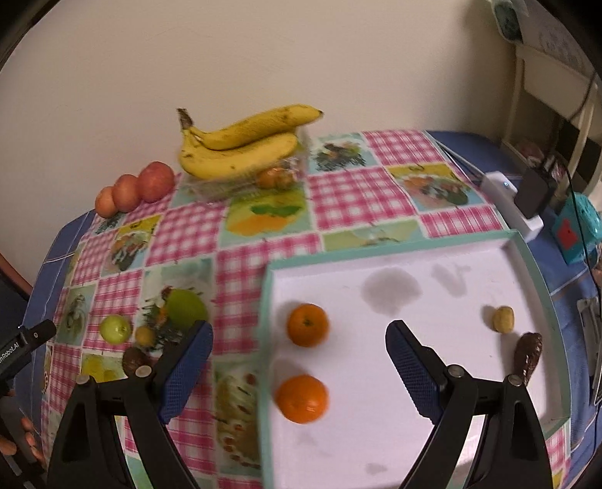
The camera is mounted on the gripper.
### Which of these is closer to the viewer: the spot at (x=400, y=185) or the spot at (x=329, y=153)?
The spot at (x=400, y=185).

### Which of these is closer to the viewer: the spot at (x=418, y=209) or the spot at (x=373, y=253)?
The spot at (x=373, y=253).

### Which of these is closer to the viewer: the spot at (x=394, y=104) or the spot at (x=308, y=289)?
The spot at (x=308, y=289).

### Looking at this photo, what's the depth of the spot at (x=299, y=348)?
19.1 centimeters.

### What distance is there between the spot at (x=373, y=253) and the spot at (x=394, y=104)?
34.1 centimeters.

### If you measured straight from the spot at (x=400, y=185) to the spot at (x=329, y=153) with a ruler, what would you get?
14.1 centimeters.

